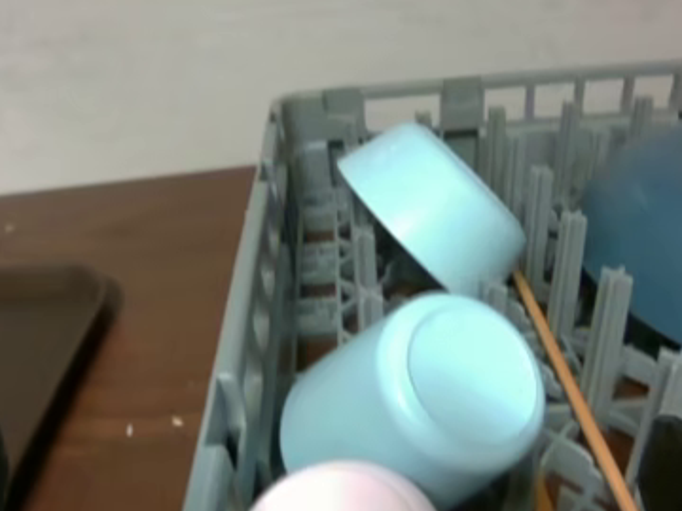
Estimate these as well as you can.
If you want to line up with the chopstick at <609, 466>, is it a left or a right move? Reply in plain English.
With respect to the fingers, the chopstick at <609, 466> is located on the right.
The gripper tips — how far from the light blue cup at <419, 400>? Reply in plain English.
The light blue cup at <419, 400> lies roughly 3.4 inches from the fingertips.
Give me the depth of the chopstick at <609, 466>. Reply in plain English.
The scene depth at the chopstick at <609, 466> is 10.2 inches.
